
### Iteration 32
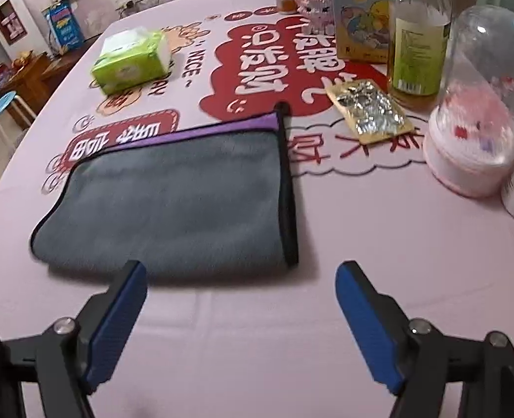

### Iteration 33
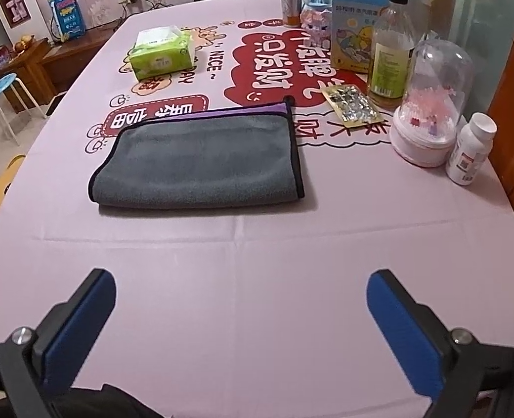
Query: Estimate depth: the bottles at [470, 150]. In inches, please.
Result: 12.7 inches.
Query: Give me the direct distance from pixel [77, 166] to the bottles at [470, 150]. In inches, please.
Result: 24.2 inches.
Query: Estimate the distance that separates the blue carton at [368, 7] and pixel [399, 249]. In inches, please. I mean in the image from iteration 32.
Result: 12.5 inches.
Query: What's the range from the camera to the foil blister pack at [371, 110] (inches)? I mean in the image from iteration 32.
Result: 12.9 inches.
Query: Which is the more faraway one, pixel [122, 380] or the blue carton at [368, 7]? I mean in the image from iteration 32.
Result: The blue carton at [368, 7].
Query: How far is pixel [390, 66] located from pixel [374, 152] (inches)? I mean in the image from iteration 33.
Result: 5.6 inches.
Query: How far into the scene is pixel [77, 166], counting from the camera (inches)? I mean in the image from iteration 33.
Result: 18.2 inches.
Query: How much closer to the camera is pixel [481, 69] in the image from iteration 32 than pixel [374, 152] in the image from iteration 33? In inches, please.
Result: 9.5 inches.
